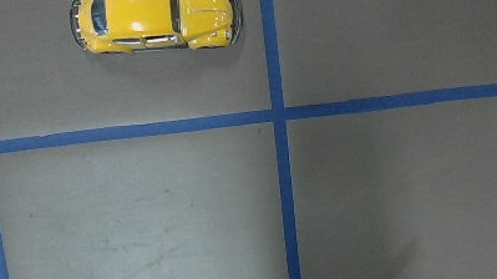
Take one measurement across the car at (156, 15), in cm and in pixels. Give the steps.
Real size ≈ 12.7 cm
Edges: (70, 21), (241, 11)
Size in the image = √((241 - 70)² + (21 - 11)²) = 171 px
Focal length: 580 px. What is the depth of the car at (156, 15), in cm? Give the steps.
Distance from the camera = focal length · real size / size in the image = 580 · 12.7 / 171 = 43.1 cm
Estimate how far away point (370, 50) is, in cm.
45.2
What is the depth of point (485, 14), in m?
0.450
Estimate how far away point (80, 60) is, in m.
0.448
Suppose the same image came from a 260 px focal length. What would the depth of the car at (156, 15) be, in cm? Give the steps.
Distance from the camera = focal length · real size / size in the image = 260 · 12.7 / 171 = 19.3 cm
